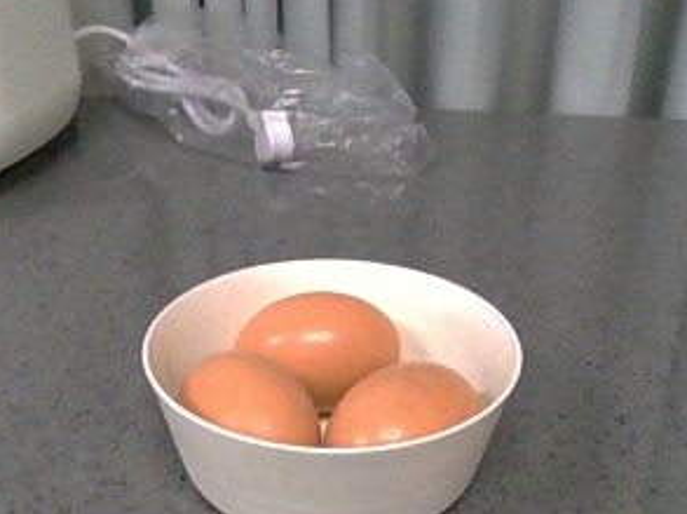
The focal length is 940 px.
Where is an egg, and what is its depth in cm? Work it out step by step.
Location: (399, 402)
Endpoints: (329, 418), (470, 386)
Size in the image = √((470 − 329)² + (418 − 386)²) = 145 px
True size ≈ 4.4 cm
Distance from the camera = focal length × true size / size in the image = 940 × 4.4 / 145 = 28.5 cm
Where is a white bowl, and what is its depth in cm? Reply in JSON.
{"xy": [317, 496], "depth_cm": 26.1}
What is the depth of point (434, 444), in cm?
25.5
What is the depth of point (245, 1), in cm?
68.6
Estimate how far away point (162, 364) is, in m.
0.30
